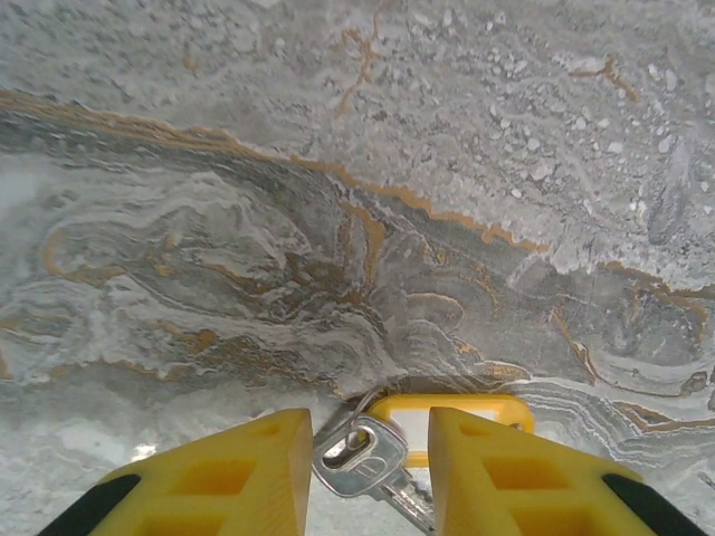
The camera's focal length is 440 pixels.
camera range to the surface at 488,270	11.8 cm
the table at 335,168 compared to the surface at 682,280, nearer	the table at 335,168
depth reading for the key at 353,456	11.7 cm
